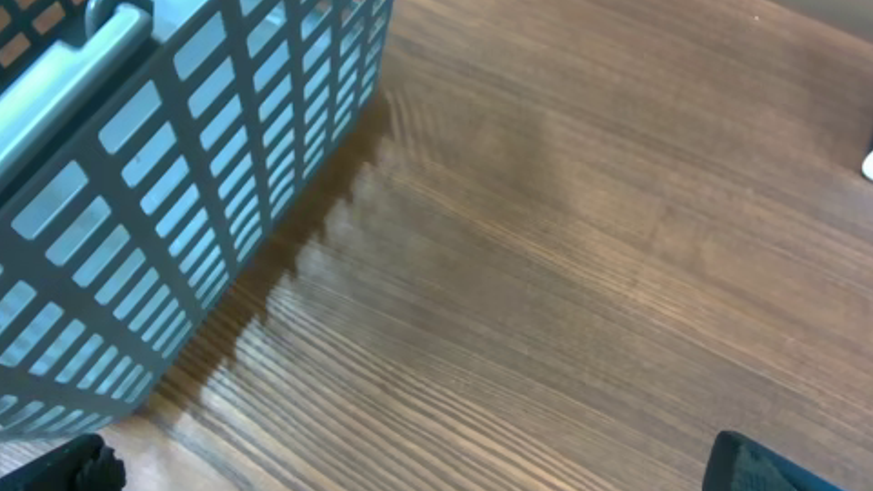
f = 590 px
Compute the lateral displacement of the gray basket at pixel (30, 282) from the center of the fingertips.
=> 123 millimetres left
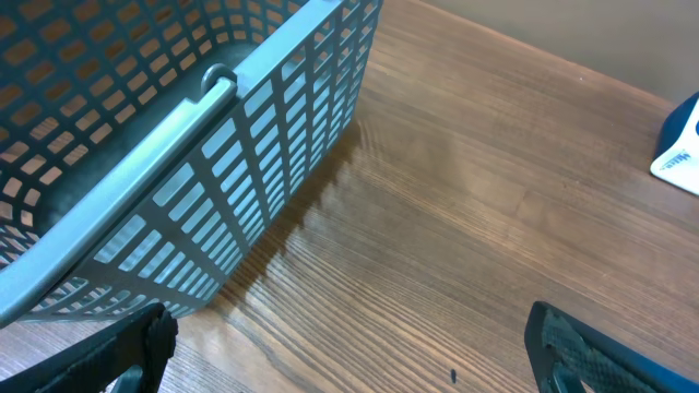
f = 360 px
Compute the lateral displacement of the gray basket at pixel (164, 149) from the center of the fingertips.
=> 77 millimetres left
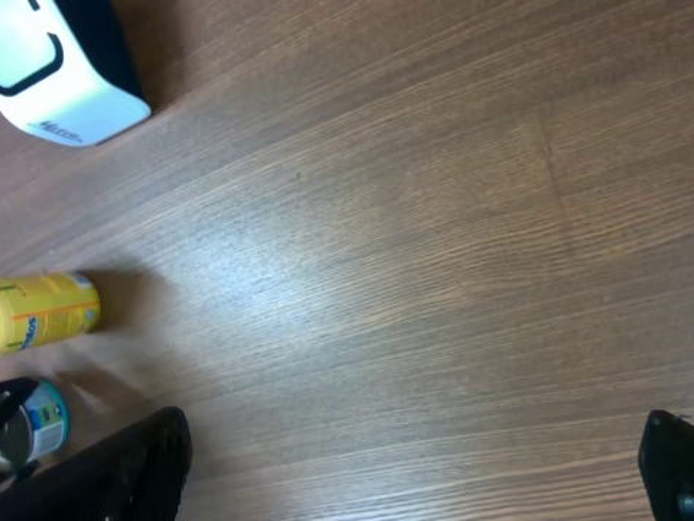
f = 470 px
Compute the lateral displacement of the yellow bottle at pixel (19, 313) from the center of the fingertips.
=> 290 millimetres left
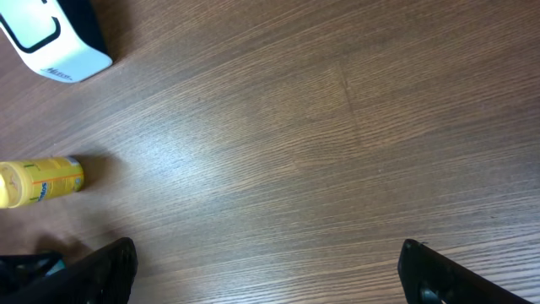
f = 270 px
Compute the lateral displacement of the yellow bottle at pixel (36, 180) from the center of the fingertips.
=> 290 millimetres left
